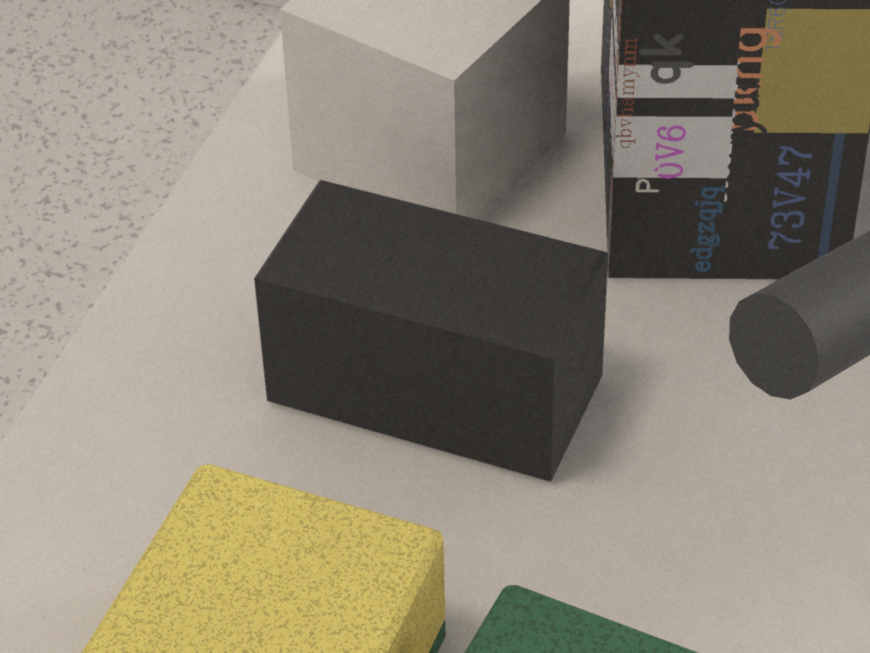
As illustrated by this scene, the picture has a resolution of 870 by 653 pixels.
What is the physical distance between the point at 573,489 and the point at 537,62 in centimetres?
13.8

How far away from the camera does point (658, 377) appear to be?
606 millimetres

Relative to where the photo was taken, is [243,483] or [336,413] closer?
[243,483]

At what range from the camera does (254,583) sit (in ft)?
1.664

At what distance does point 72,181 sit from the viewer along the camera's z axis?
2.104 meters

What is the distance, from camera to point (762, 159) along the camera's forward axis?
0.601 metres

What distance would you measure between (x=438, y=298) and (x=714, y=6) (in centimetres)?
10.4

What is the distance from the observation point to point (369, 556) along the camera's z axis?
512 millimetres

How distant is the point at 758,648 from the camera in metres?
0.540

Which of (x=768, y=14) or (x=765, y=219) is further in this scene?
(x=765, y=219)

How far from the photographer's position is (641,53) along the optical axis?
577 millimetres

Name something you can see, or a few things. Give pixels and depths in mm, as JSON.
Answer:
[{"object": "block", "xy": [433, 327], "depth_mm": 555}]

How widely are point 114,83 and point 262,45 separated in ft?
0.515

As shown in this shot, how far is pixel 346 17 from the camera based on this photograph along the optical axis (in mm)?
626

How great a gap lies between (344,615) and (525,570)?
2.87 inches

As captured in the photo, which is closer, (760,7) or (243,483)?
(243,483)

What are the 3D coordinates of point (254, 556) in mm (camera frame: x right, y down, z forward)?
(-42, 54, 513)

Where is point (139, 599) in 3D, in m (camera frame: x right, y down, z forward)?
(-0.068, 0.063, 0.504)
